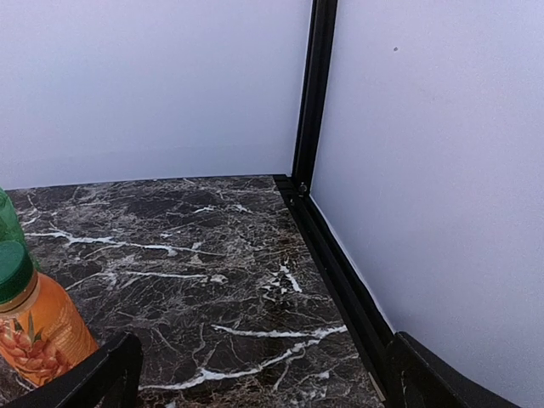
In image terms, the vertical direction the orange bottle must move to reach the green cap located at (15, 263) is up.
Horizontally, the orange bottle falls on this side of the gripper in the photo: left
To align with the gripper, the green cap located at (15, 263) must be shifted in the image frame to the right.
